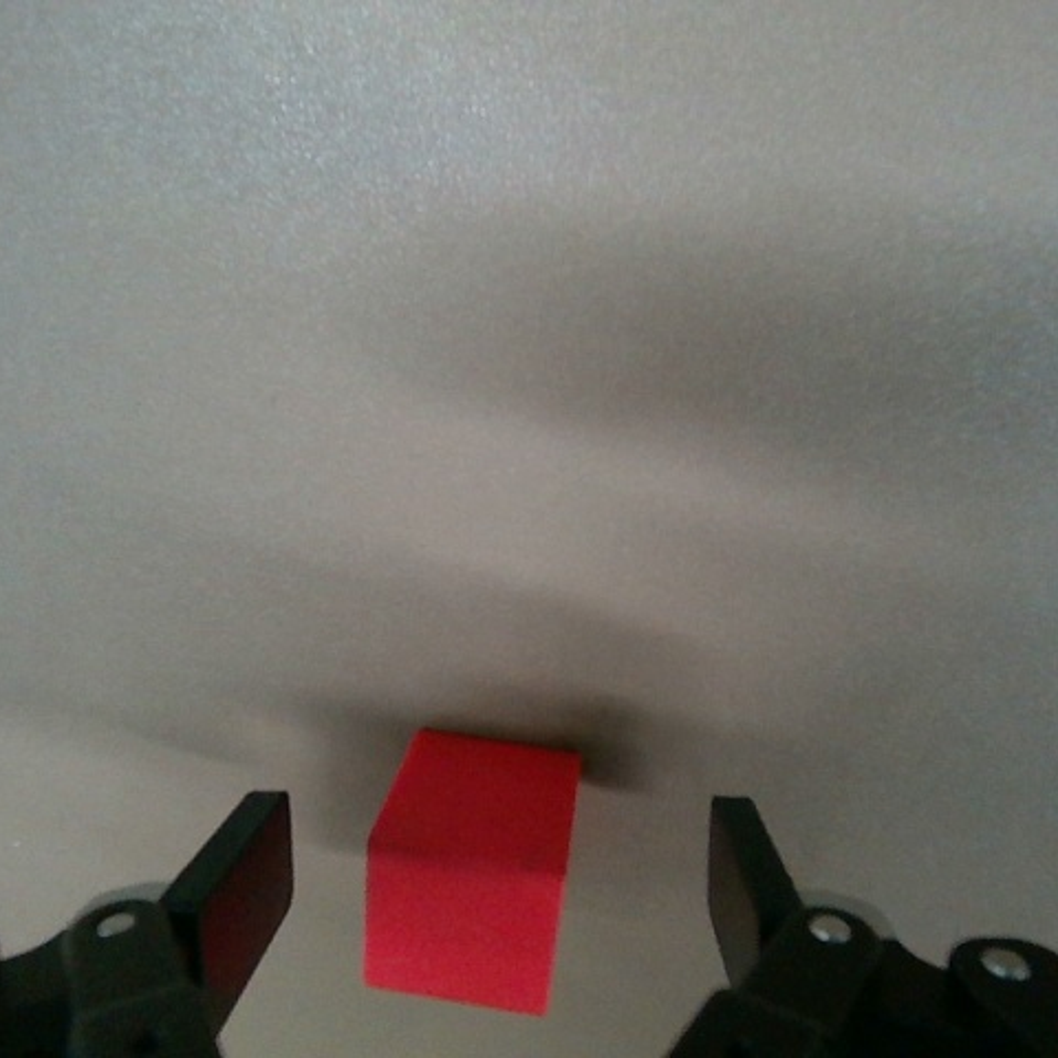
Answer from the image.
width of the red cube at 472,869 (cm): 3
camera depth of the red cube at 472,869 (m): 0.14
